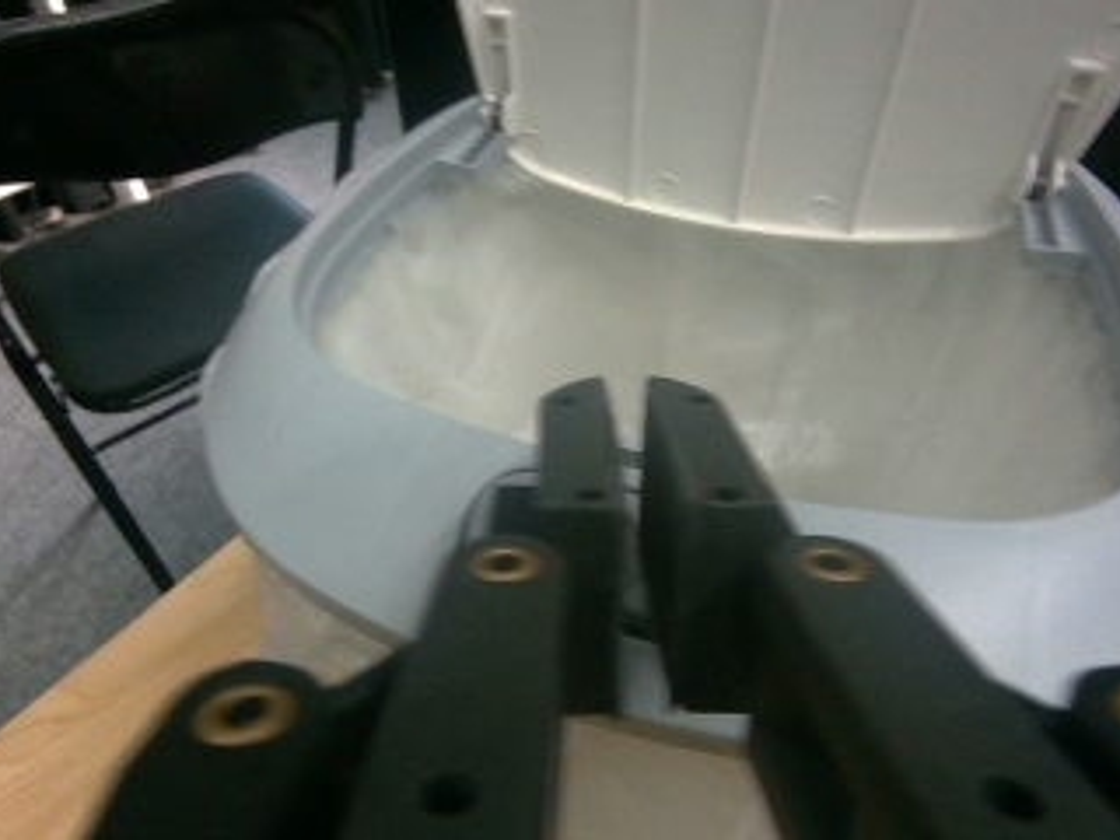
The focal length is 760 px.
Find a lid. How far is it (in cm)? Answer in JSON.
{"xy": [796, 117], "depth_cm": 20.0}
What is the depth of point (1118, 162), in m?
0.93
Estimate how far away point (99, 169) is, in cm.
66.8
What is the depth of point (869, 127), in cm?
19.6
